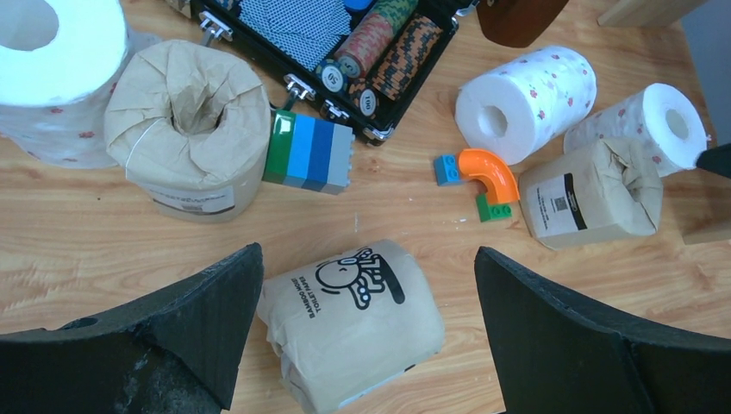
Q1. How wide should I open the fingers to get around the white roll at (521, 103)? Round it.
A1. 4 inches

Q2. Now determine: the tan-wrapped paper towel roll at (348, 312) or the white roll at (521, 103), which is farther from the camera?
A2. the white roll

